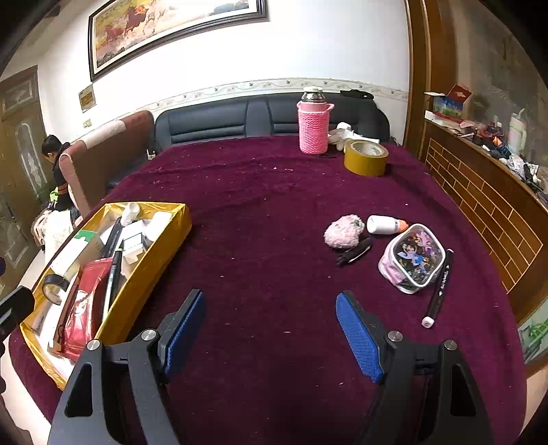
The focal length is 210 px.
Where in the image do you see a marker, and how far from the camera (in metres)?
[438,288], 0.192 metres

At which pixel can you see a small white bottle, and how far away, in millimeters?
(385, 224), 270 millimeters

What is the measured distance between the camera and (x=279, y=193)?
387 millimetres

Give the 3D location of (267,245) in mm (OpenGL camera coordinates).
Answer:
(-4, -13, -287)

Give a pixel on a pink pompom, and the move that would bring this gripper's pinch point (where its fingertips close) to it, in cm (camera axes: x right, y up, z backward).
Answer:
(344, 234), offset (9.1, 3.8, -12.1)

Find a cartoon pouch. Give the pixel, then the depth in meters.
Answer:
(413, 262), 0.207 meters

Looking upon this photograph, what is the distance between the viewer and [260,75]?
130.4 centimetres

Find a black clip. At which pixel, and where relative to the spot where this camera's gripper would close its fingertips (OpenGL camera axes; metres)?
[355, 255], offset (0.106, 0.012, -0.122)

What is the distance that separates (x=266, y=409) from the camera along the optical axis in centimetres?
13.6

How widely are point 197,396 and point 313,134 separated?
0.563m

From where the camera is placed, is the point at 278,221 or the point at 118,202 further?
the point at 118,202

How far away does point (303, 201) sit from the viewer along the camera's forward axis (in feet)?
1.191

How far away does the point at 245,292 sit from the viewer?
0.760 feet

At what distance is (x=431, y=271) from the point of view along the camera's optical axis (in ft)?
0.652

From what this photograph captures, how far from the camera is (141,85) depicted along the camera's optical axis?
51.19 inches

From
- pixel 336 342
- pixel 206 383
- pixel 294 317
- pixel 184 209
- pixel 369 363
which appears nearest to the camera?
pixel 369 363

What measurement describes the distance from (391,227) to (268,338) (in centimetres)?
22.6

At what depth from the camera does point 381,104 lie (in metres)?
1.313

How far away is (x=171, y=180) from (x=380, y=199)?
482 millimetres

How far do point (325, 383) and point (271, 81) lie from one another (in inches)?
70.72

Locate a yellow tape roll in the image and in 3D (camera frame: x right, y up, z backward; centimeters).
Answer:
(365,157), at (20.6, 17.0, -40.3)

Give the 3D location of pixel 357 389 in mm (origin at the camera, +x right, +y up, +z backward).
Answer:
(78, -138, -140)

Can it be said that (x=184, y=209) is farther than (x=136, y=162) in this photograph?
No
